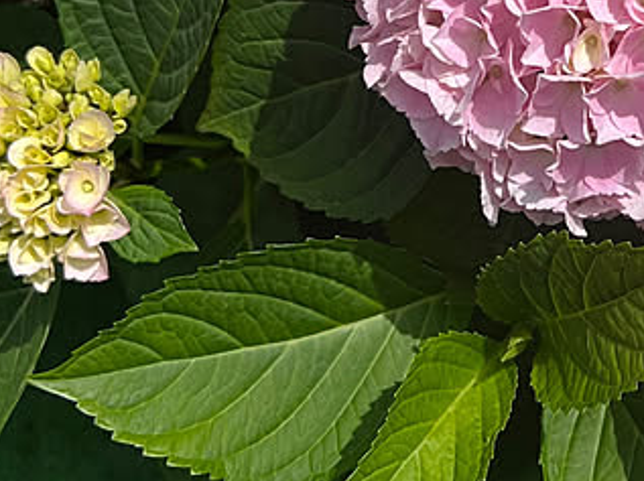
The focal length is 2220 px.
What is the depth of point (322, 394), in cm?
65.5
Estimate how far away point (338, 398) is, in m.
0.657
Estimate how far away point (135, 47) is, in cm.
72.7
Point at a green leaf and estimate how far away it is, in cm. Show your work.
Pixel: (263, 358)
Edge pixels: (84, 410), (462, 301)
Span in the image = sqrt((462 - 84)^2 + (410 - 301)^2) = 393 px
Actual span ≈ 11.5 cm
Depth = focal length * actual span / span in the image = 2220 * 11.5 / 393 = 65.0 cm
